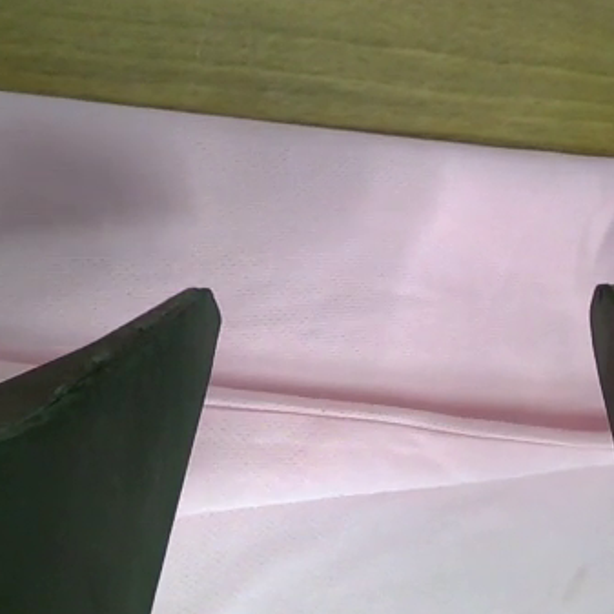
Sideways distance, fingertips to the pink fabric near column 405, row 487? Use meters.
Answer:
Right: 0.001 m.
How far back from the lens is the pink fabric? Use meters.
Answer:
0.209 m.
